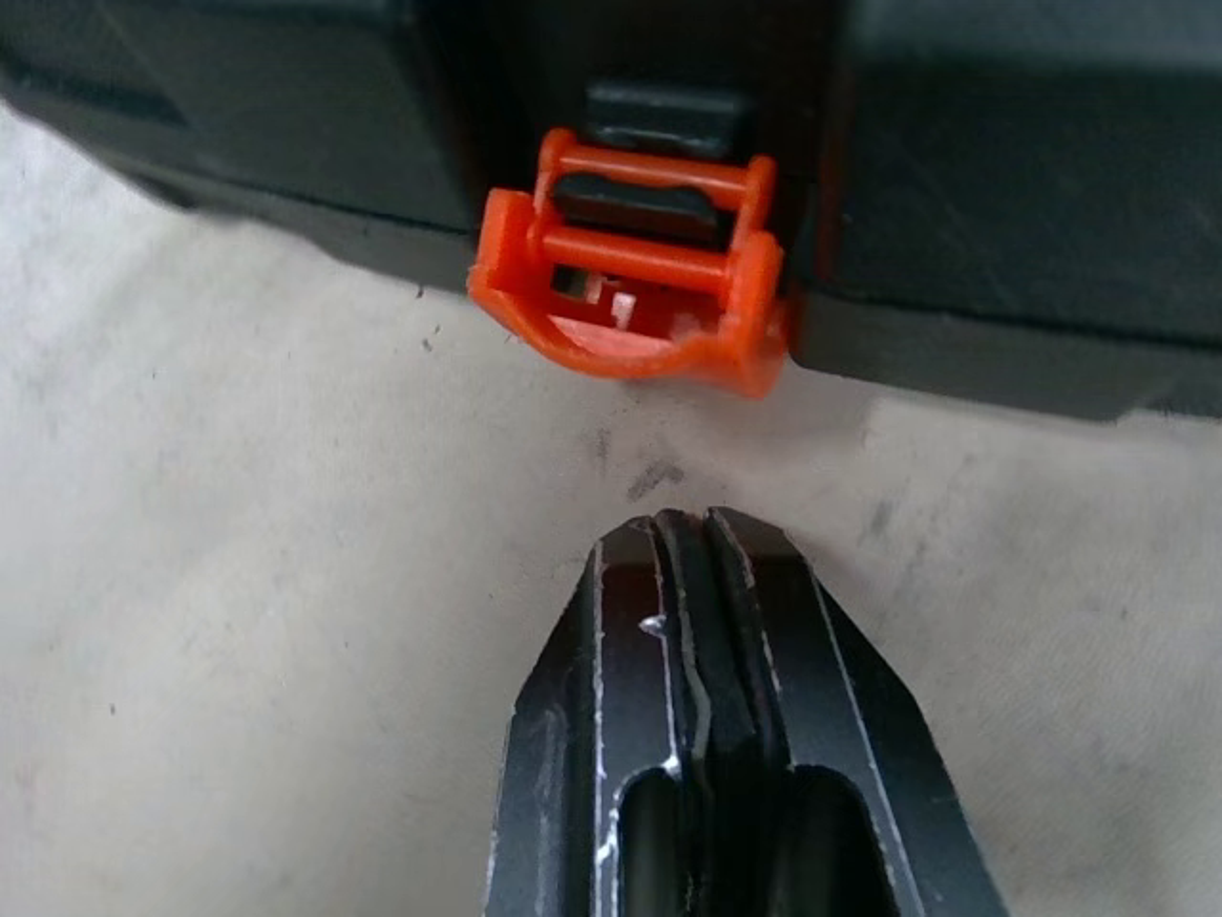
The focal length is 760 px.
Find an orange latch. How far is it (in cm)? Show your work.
Pixel: (663, 310)
Edges: (482, 238), (777, 279)
Apparent span = sqrt((777 - 482)^2 + (279 - 238)^2) = 298 px
Physical span ≈ 2.9 cm
Distance = focal length * physical span / apparent span = 760 * 2.9 / 298 = 7.4 cm
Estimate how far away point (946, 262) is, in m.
0.067
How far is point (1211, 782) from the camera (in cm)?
7.7
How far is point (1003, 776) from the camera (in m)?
0.081
